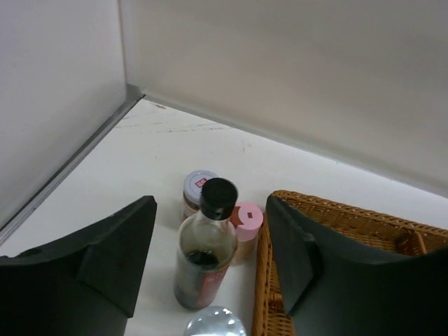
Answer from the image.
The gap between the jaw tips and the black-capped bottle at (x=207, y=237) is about thirteen centimetres.
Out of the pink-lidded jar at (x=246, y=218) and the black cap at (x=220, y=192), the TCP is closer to the black cap.
